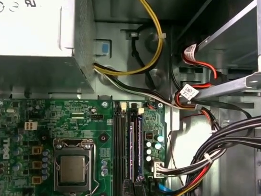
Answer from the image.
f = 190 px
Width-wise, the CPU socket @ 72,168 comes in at 4.7 cm.
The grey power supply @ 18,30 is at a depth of 10.2 cm.
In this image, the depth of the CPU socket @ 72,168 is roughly 23.4 cm.
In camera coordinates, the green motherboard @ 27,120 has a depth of 23.8 cm.
